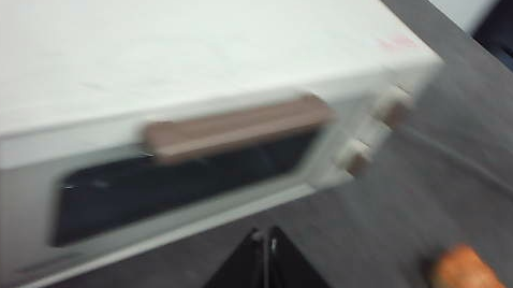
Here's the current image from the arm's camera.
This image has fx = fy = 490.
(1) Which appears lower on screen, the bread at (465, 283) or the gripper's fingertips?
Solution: In the picture, the bread at (465, 283) appears lower than the gripper's fingertips.
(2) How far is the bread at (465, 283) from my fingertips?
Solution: I'd put it at 0.428 meters.
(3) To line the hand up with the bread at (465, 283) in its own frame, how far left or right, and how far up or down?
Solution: Move 0.195 meters to the right and 0.244 meters down.
